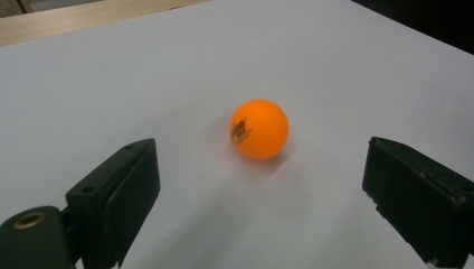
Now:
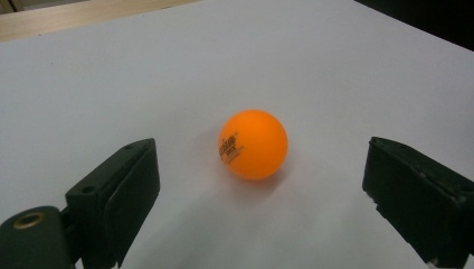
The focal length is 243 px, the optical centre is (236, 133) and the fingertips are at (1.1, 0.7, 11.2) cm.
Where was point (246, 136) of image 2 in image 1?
[254, 121]
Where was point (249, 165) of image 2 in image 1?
[256, 146]
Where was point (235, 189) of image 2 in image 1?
[243, 168]
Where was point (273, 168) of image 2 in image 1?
[276, 149]
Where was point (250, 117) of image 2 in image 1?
[258, 105]
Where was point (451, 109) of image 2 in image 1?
[441, 105]
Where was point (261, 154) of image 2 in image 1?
[266, 135]
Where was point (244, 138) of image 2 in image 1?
[252, 122]
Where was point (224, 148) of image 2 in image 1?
[235, 131]
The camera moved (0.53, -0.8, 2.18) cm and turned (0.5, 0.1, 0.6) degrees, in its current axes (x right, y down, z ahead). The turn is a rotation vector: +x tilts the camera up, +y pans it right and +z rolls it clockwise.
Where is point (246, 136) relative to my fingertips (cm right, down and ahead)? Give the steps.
Same point in image 1: (254, 121)
Lens distortion: small
Without the rotation = (254, 121) rotated by (-0.5, -0.1, -0.6) degrees = (253, 123)
Shift in y = 123 - 136 = -13 px
Pixels from centre = 123 - 133 = -10 px
Depth = (focal length · move down - pixels from centre · move ahead) / shift = (243 · (-0.8) - (-10) · 2.18) / (-13) = (-194.4 - (-21.8)) / (-13) = -172.6 / (-13) = 13.3 cm
Right of the camera = (x - centre x) · depth / focal length = (246 - 236) · 13.3 / 243 = 0.5 cm
Down from the camera = (y - centre y) · depth / focal length = (136 - 133) · 13.3 / 243 = 0.2 cm
Offset = (right, down, depth) - fingertips = (0.5, 0.2, 13.3) - (1.1, 0.7, 11.2) = (-0.6, -0.5, 2.1) cm
Between the fingers? no
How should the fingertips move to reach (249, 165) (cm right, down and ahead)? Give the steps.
Same point in image 1: (256, 146)
Lens distortion: small
Without the rotation = (256, 146) rotated by (-0.5, -0.1, -0.6) degrees = (256, 148)
Shift in y = 148 - 165 = -17 px
Pixels from centre = 148 - 133 = 15 px
Depth = (focal length · move down - pixels from centre · move ahead) / shift = (243 · (-0.8) - 15 · 2.18) / (-17) = (-194.4 - 32.7) / (-17) = -227.1 / (-17) = 13.4 cm
Right of the camera = (x - centre x) · depth / focal length = (249 - 236) · 13.4 / 243 = 0.7 cm
Down from the camera = (y - centre y) · depth / focal length = (165 - 133) · 13.4 / 243 = 1.8 cm
Offset = (right, down, depth) - fingertips = (0.7, 1.8, 13.4) - (1.1, 0.7, 11.2) = (-0.4, 1.1, 2.2) cm
Between the fingers? no
